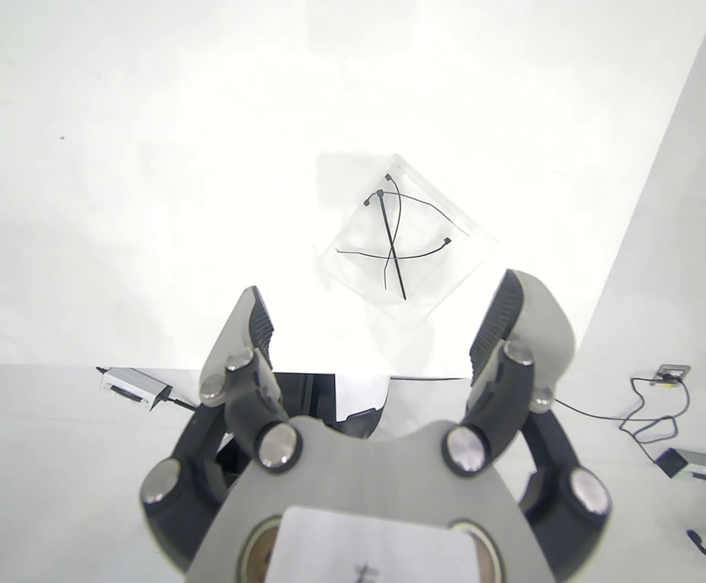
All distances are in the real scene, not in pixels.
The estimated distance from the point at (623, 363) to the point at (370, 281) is 1.42m.
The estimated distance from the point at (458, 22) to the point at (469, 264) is 0.17m.
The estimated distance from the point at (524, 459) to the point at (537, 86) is 1.79m.
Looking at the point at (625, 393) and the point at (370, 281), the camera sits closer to the point at (370, 281).
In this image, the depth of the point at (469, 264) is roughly 0.22m.
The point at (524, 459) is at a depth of 1.34m.
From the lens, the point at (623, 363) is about 1.07m away.
